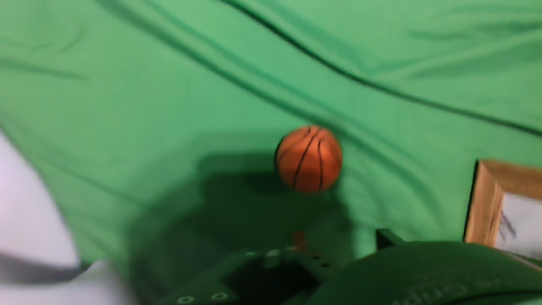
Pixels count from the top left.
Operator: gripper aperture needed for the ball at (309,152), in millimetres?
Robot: 60 millimetres wide.
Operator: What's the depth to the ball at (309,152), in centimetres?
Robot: The ball at (309,152) sits about 33 centimetres away.
